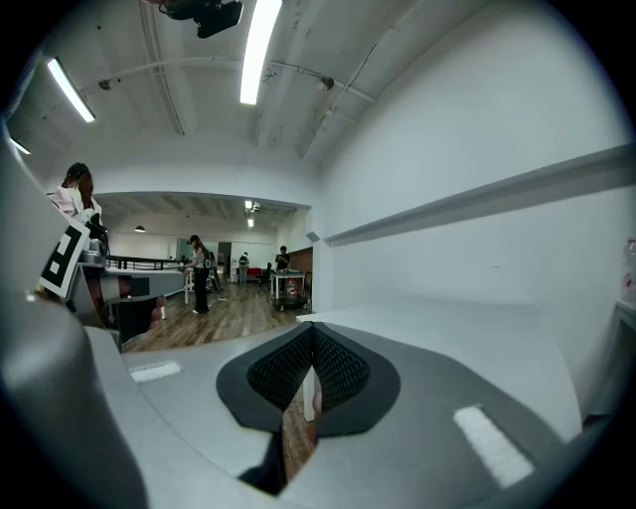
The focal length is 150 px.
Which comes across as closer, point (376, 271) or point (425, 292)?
point (425, 292)

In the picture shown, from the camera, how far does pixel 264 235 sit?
604.4 centimetres

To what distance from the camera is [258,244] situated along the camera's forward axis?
595.8 centimetres

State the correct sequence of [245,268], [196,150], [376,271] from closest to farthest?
[376,271] < [196,150] < [245,268]

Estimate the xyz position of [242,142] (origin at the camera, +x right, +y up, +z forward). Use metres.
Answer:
(-1.292, 1.910, 2.196)

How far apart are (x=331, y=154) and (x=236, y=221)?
485.8 cm

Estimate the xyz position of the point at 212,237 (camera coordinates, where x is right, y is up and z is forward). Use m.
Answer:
(-4.135, 0.493, 5.325)

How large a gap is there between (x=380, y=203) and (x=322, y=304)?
1869mm

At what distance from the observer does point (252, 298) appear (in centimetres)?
376.3

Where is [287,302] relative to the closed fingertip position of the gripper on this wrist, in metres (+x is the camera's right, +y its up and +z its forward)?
(-0.588, -1.098, 2.996)

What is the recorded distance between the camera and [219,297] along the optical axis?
11.649ft

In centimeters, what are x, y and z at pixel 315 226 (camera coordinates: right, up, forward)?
(0.4, 40.7, 259.3)

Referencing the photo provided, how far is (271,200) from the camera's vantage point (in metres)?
2.415

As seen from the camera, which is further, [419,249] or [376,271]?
[376,271]

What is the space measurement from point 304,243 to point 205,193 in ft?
7.581

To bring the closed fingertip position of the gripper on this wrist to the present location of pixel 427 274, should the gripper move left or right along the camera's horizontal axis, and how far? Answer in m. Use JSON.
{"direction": "right", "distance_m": 0.907}

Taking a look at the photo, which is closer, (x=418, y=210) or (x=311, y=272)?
(x=418, y=210)

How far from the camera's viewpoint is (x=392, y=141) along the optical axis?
3.847 feet

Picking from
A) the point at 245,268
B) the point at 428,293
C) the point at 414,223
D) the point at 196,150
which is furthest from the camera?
the point at 245,268

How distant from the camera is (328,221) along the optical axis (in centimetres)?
239.8

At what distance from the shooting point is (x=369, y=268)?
5.539 feet

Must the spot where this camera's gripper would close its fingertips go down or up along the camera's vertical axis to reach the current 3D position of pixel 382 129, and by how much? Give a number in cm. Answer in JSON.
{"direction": "up", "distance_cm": 133.0}

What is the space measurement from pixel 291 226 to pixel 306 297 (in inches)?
97.76

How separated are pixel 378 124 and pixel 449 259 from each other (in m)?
1.551

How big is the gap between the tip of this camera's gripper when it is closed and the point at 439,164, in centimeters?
129.5

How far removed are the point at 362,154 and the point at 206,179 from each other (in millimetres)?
2352

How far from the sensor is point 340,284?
2248 millimetres
